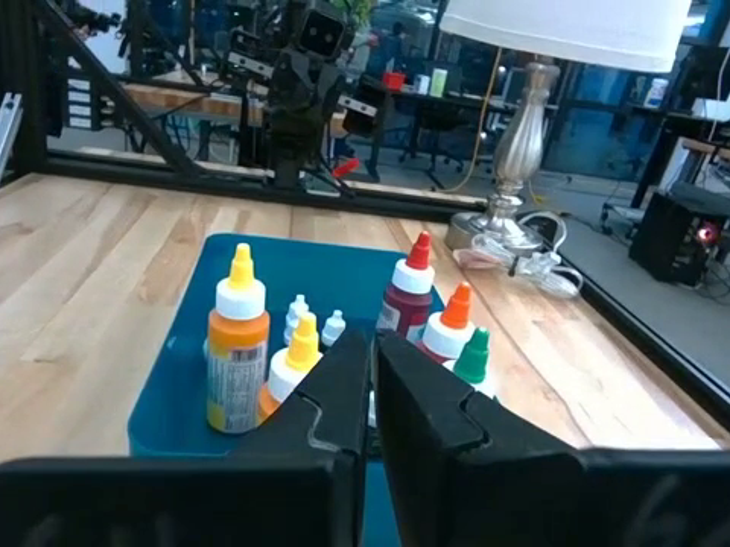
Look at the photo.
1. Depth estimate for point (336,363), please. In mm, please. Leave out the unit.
86
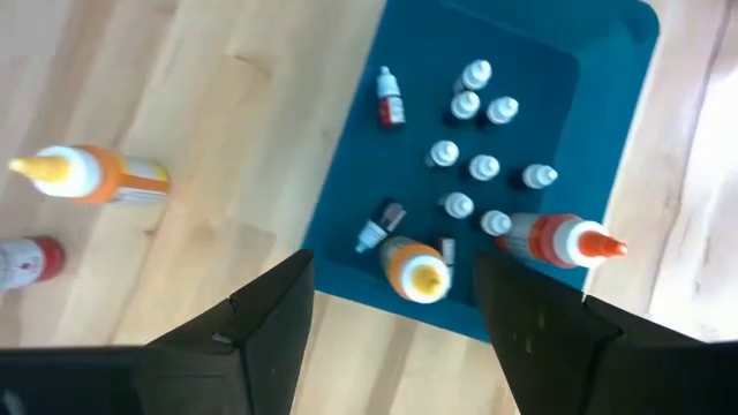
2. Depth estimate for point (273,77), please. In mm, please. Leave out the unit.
299
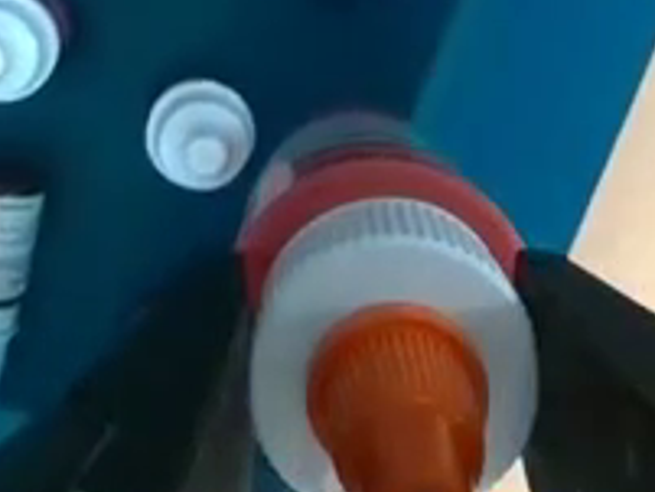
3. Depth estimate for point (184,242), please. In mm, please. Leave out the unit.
210
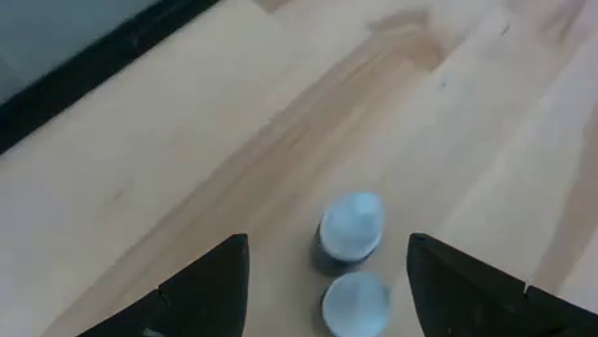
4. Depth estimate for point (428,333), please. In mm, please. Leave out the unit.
93
